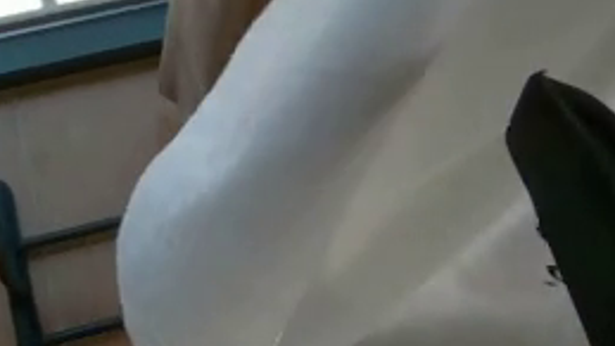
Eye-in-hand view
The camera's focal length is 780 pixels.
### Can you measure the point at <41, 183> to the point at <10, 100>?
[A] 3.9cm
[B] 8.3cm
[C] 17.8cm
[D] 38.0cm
C

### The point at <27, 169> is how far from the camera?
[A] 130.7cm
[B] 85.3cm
A

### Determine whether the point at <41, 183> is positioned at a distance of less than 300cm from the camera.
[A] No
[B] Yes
B

